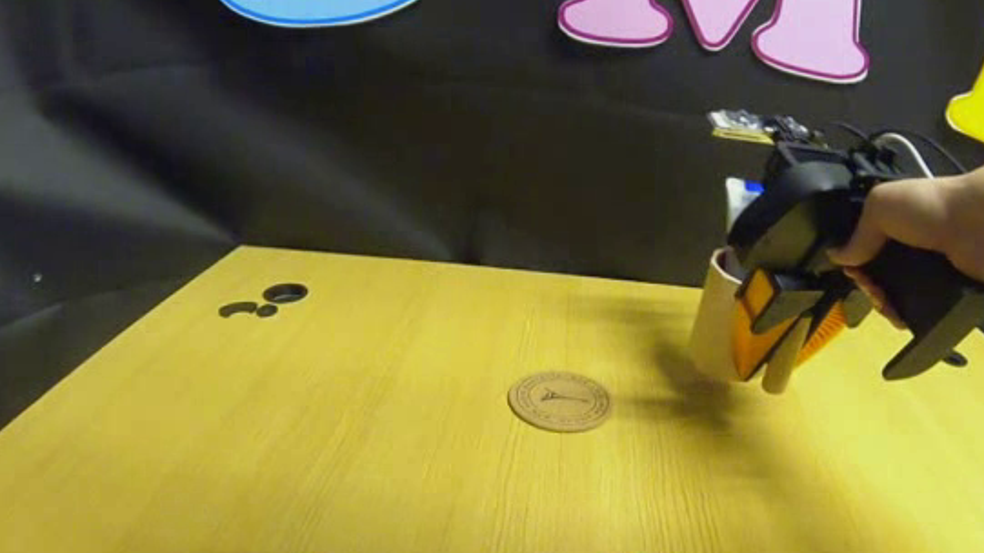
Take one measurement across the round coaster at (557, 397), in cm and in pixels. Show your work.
Physical size ≈ 8.9 cm
Opposite edges: (510, 401), (610, 401)
Size in pixels = 610 - 510 = 100 px
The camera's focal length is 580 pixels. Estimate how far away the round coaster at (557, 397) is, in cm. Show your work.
Distance from the camera = focal length · physical size / size in pixels = 580 · 8.9 / 100 = 51.6 cm
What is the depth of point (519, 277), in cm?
74.4
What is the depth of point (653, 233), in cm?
69.1
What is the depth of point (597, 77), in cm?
57.8
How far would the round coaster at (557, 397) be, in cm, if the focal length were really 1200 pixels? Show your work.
Distance from the camera = focal length · physical size / size in pixels = 1200 · 8.9 / 100 = 106.8 cm
